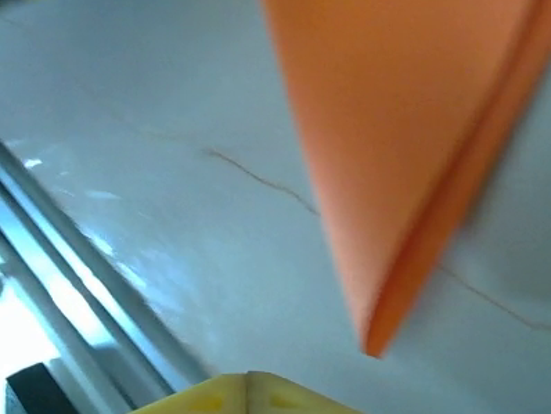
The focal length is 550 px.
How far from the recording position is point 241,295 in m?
0.139

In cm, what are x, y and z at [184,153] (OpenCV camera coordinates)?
(-2.3, -1.4, 13.8)

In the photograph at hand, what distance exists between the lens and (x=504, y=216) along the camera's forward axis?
0.287ft

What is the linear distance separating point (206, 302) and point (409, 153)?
0.079m

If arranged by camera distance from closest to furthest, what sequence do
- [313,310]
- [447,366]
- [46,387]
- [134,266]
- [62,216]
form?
1. [447,366]
2. [313,310]
3. [134,266]
4. [62,216]
5. [46,387]

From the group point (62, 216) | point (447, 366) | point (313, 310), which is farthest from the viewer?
point (62, 216)

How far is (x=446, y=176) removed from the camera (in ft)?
0.295

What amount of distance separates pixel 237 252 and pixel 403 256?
4.9 centimetres

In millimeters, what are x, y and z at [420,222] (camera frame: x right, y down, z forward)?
(25, 3, 95)

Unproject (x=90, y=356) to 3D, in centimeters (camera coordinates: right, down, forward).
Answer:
(-7.6, 6.2, 21.9)

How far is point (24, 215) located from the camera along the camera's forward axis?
0.229 m

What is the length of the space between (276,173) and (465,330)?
0.160 ft

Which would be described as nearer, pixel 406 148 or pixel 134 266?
pixel 406 148

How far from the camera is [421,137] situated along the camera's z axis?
91mm

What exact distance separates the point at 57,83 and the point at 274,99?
0.097 meters

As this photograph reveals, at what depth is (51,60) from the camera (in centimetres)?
17.3

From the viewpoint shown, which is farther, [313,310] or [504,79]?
[313,310]

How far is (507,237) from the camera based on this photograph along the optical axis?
8.8 centimetres

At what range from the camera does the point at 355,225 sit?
4.14 inches

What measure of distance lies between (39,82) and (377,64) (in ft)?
0.444

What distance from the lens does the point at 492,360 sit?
0.096m

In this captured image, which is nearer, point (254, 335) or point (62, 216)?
point (254, 335)

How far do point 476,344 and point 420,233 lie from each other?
2.2 cm
